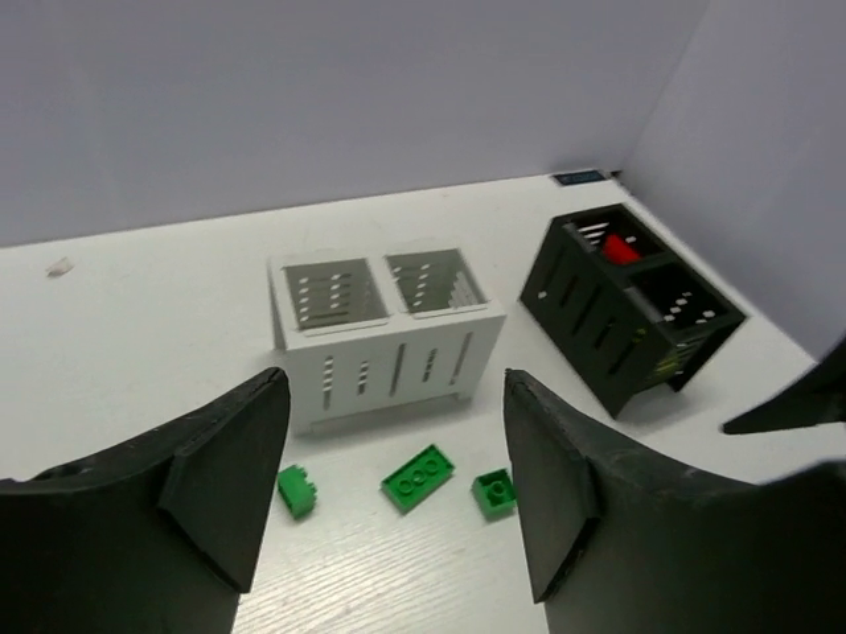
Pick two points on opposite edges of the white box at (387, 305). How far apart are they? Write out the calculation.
Physical size ≈ 14.4 cm
Edge pixels: (380, 253), (400, 403)
Size in pixels = sqrt((400 - 380)^2 + (403 - 253)^2) = 151 px
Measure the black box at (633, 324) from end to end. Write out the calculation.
Physical size ≈ 22.1 cm
Edge pixels: (543, 242), (692, 377)
Size in pixels = sqrt((692 - 543)^2 + (377 - 242)^2) = 201 px
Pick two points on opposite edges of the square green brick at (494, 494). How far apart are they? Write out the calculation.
Physical size ≈ 3.7 cm
Edge pixels: (486, 474), (503, 514)
Size in pixels = sqrt((503 - 486)^2 + (514 - 474)^2) = 43 px
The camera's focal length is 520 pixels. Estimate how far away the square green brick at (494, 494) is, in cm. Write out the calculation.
Depth = focal length * physical size / size in pixels = 520 * 3.7 / 43 = 44.7 cm
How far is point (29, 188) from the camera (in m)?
0.552
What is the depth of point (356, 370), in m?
0.438
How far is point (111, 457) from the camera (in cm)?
8.4
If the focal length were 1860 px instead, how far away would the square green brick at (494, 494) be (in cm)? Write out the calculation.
Depth = focal length * physical size / size in pixels = 1860 * 3.7 / 43 = 160.0 cm
